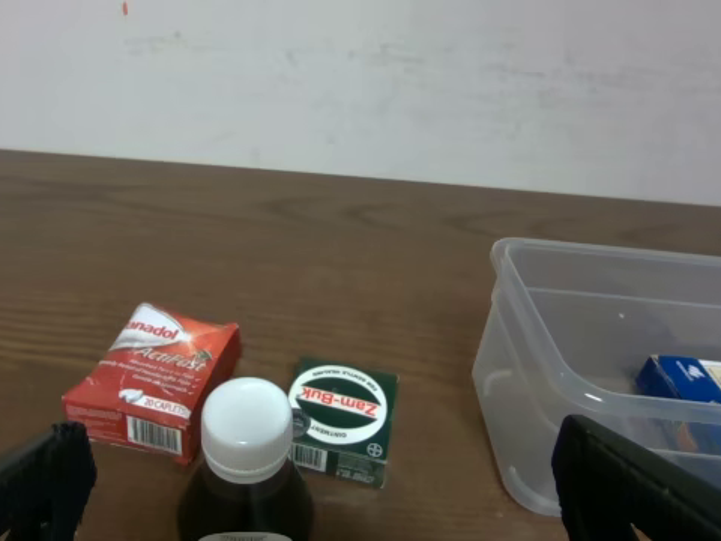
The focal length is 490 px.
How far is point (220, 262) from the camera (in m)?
0.433
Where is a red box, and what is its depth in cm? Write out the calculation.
Pixel: (135, 403)
Edge pixels: (120, 444), (178, 316)
Size in pixels = sqrt((178 - 120)^2 + (444 - 316)^2) = 141 px
Actual size ≈ 8.0 cm
Depth = focal length * actual size / size in pixels = 490 * 8.0 / 141 = 27.8 cm
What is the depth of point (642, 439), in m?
0.201
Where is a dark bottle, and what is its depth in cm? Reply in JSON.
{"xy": [245, 502], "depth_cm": 16.5}
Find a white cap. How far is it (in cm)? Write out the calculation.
Pixel: (245, 415)
Edge pixels: (247, 377), (247, 483)
Size in pixels = 483 - 377 = 106 px
Actual size ≈ 3.4 cm
Depth = focal length * actual size / size in pixels = 490 * 3.4 / 106 = 15.7 cm
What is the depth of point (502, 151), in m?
0.589
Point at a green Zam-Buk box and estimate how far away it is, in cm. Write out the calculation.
Pixel: (340, 395)
Edge pixels: (330, 474), (350, 367)
Size in pixels = sqrt((350 - 330)^2 + (474 - 367)^2) = 109 px
Actual size ≈ 6.2 cm
Depth = focal length * actual size / size in pixels = 490 * 6.2 / 109 = 27.9 cm
